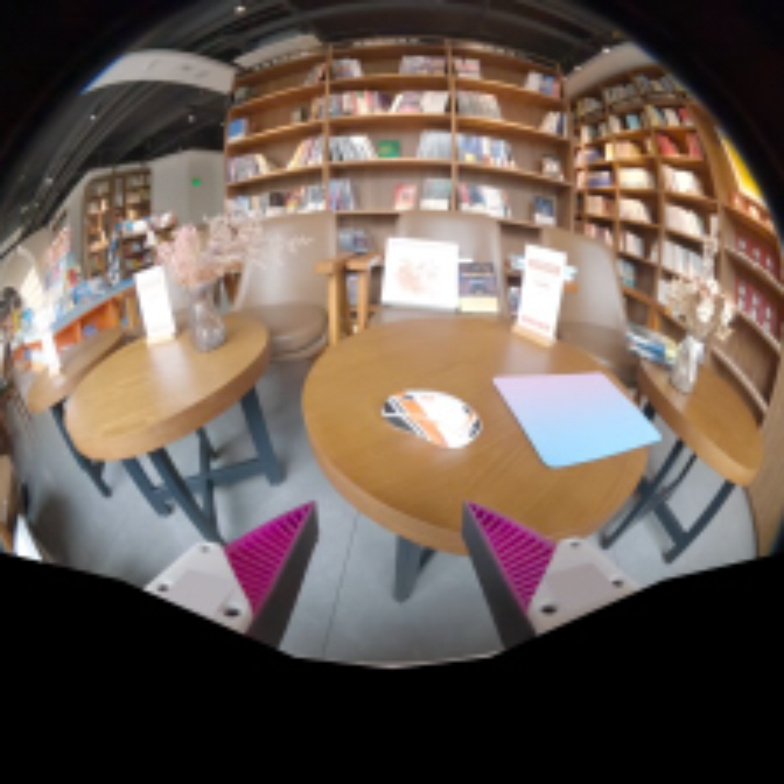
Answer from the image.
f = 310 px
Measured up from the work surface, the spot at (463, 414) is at 3.4 cm.
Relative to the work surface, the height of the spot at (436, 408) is 3.6 cm.
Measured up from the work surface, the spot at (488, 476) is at 0.0 cm.
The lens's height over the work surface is 25.1 cm.
